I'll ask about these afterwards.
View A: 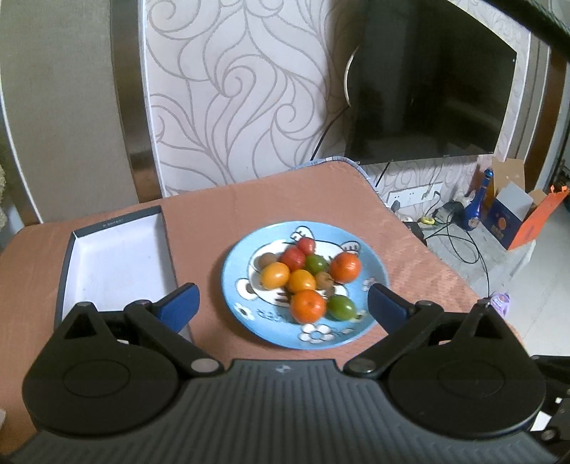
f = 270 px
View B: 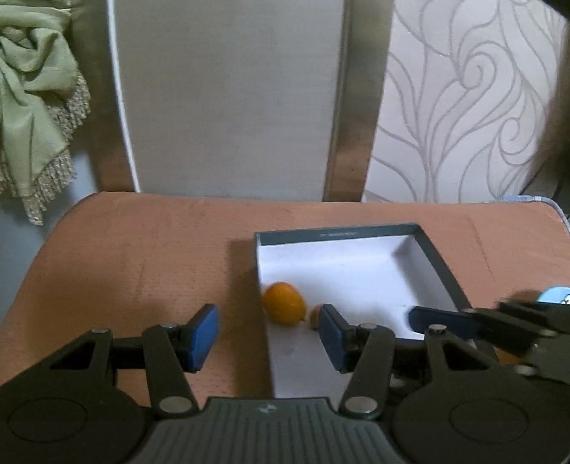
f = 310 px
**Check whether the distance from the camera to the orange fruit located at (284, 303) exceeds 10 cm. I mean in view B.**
Yes

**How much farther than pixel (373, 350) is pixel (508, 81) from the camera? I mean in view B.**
Roughly 31.2 cm

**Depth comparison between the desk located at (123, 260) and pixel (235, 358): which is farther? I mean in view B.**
The desk located at (123, 260)

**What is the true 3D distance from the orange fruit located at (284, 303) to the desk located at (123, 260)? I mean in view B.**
Roughly 18.0 cm

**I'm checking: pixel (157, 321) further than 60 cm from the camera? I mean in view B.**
No

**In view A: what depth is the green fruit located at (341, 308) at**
Roughly 28.3 cm

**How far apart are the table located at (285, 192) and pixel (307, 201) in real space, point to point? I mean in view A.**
Roughly 5.0 cm

